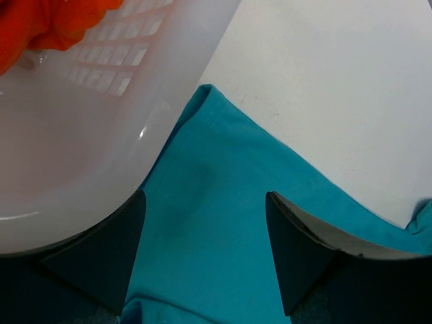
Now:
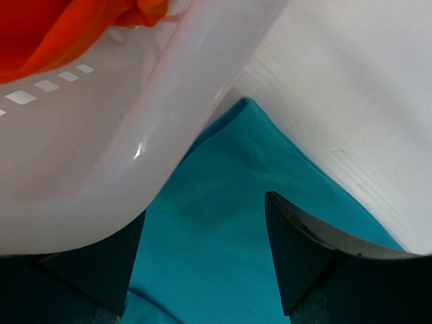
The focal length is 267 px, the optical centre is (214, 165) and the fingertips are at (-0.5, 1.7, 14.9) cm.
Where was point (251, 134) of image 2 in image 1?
[214, 118]
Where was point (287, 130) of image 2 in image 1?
[240, 106]
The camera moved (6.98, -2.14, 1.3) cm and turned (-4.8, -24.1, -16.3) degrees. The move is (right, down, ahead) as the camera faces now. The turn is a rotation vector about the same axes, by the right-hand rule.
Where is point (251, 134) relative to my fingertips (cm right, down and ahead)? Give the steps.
In image 1: (214, 118)
Lens distortion: small
Corrected for the turn = (214, 118) rotated by (4.8, 24.1, 16.3) degrees = (352, 108)
Disparity in x = 352 - 251 = 101 px
Pixels from centre = 352 - 214 = 138 px
Depth = (focal length · move right - pixels from centre · move ahead) / disparity = (267 · 6.98 - 138 · 1.3) / 101 = (1863.66 - 179.4) / 101 = 1684.26 / 101 = 16.7 cm
Right of the camera = (x - centre x) · depth / focal length = (251 - 214) · 16.7 / 267 = 2.3 cm
Down from the camera = (y - centre y) · depth / focal length = (134 - 165) · 16.7 / 267 = -1.9 cm
Offset = (right, down, depth) - fingertips = (2.3, -1.9, 16.7) - (-0.5, 1.7, 14.9) = (2.8, -3.6, 1.8) cm
Between the fingers? no
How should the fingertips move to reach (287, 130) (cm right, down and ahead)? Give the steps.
In image 1: (240, 106)
Lens distortion: small
Corrected for the turn = (240, 106) rotated by (4.8, 24.1, 16.3) degrees = (390, 100)
Disparity in x = 390 - 287 = 103 px
Pixels from centre = 390 - 214 = 176 px
Depth = (focal length · move right - pixels from centre · move ahead) / disparity = (267 · 6.98 - 176 · 1.3) / 103 = (1863.66 - 228.8) / 103 = 1634.86 / 103 = 15.9 cm
Right of the camera = (x - centre x) · depth / focal length = (287 - 214) · 15.9 / 267 = 4.3 cm
Down from the camera = (y - centre y) · depth / focal length = (130 - 165) · 15.9 / 267 = -2.1 cm
Offset = (right, down, depth) - fingertips = (4.3, -2.1, 15.9) - (-0.5, 1.7, 14.9) = (4.8, -3.8, 1.0) cm
Between the fingers? no
